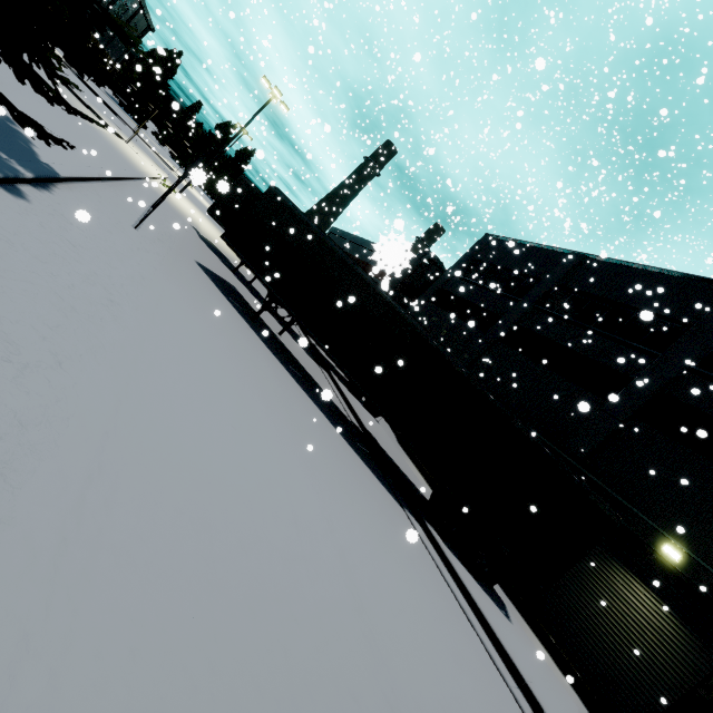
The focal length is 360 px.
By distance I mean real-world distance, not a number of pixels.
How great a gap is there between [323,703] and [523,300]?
2188 cm

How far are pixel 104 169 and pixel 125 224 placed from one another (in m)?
3.95

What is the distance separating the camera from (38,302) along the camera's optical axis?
4.20 meters

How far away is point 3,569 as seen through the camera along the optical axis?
2.18 meters

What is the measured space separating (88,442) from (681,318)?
67.9 ft

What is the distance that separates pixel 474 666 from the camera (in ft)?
20.5

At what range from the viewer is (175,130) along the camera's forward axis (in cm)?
6781

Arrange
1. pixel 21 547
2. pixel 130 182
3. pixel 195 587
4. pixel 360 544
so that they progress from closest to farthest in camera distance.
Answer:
pixel 21 547 → pixel 195 587 → pixel 360 544 → pixel 130 182

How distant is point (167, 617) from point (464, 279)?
26.8m

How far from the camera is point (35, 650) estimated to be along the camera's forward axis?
203 cm

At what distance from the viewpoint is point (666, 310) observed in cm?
1472

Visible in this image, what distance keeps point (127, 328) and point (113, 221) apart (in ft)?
16.5

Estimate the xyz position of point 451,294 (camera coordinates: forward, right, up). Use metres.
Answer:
(26.34, 7.04, 4.57)

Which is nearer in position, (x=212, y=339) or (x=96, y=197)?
(x=212, y=339)

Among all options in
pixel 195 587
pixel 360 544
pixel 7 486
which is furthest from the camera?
pixel 360 544

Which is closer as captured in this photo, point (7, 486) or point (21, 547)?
point (21, 547)

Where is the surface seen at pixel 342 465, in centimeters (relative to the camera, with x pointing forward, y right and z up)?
(899, -35, -274)

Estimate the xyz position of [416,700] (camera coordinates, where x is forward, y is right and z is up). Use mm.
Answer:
(4328, 724, -4173)

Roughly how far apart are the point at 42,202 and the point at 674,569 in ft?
62.7

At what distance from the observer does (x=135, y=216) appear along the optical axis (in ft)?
36.2

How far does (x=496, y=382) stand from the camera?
19312mm

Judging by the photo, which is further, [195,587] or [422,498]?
[422,498]

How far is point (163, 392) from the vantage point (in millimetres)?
5023
